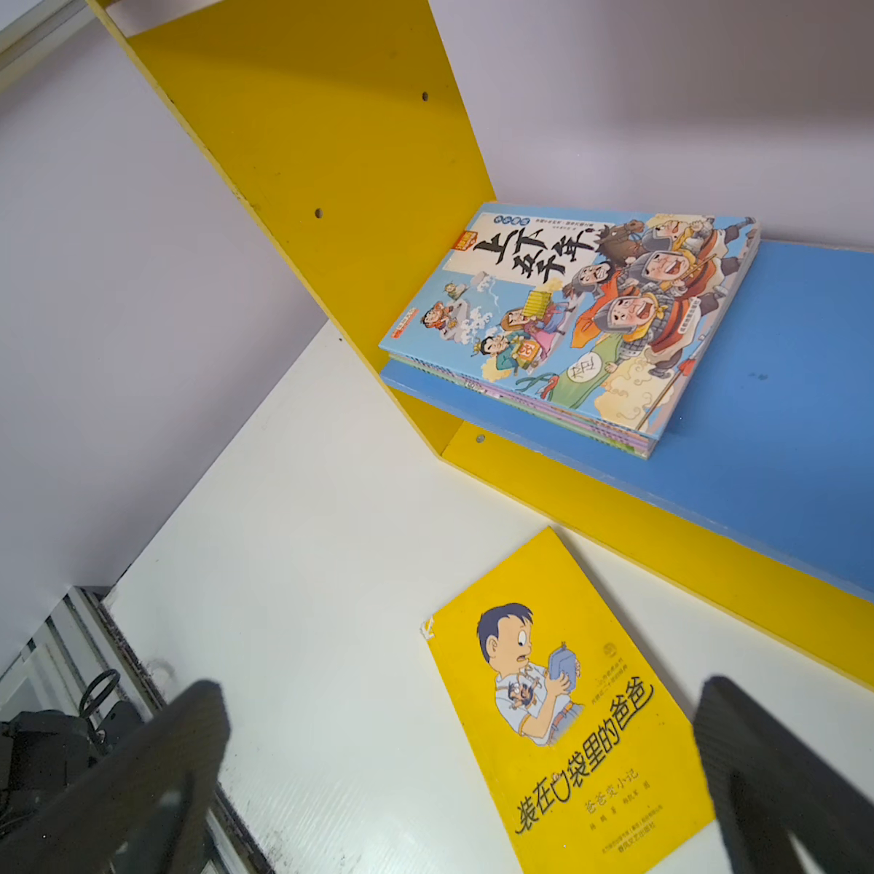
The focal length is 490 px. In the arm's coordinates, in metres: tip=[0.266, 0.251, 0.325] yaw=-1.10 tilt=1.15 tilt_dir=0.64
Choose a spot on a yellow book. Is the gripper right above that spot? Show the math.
Yellow book: pixel (592, 766)
Where the gripper would land: (623, 801)
Gap right in the picture: about -0.017 m
Gap up in the picture: about 0.020 m
Picture right, in the arm's axes = (cos(yaw), sin(yaw)) = (cos(-1.10), sin(-1.10)) = (0.454, -0.891)
Picture up, in the arm's axes = (-sin(yaw), cos(yaw)) = (0.891, 0.454)
Move = gap right * picture right + gap up * picture up = -0.017 * (0.454, -0.891) + 0.020 * (0.891, 0.454) = (0.010, 0.024) m
New position = tip + move = (0.266, 0.251) + (0.010, 0.024) = (0.276, 0.275) m
Distance to move = sqrt(0.010^2 + 0.024^2) = 0.026 m
Lined up (within 0.02 m)? 0.026 >= 0.02, so no
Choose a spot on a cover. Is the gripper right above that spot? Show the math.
Cover: pixel (567, 311)
Where the gripper would land: (623, 801)
Gap right in the picture: about 0.030 m (measured in the arm's xy plane; from this camera angle, the point appears left of the landing spot)
Gap up in the picture: about 0.260 m
Picture right, in the arm's axes = (cos(yaw), sin(yaw)) = (cos(-1.10), sin(-1.10)) = (0.454, -0.891)
Picture up, in the arm's axes = (-sin(yaw), cos(yaw)) = (0.891, 0.454)
Move = gap right * picture right + gap up * picture up = 0.030 * (0.454, -0.891) + 0.260 * (0.891, 0.454) = (0.245, 0.091) m
New position = tip + move = (0.266, 0.251) + (0.245, 0.091) = (0.511, 0.342) m
Distance to move = sqrt(0.245^2 + 0.091^2) = 0.261 m
Lined up (within 0.02 m)? 0.261 >= 0.02, so no
